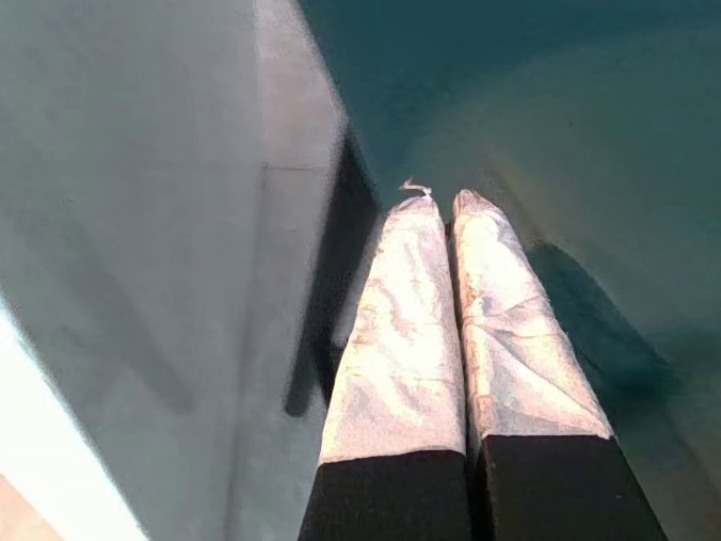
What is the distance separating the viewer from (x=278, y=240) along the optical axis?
0.889m

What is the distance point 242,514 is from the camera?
68.6cm

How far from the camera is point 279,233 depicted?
0.893 m

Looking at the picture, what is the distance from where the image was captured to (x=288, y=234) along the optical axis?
2.931 ft
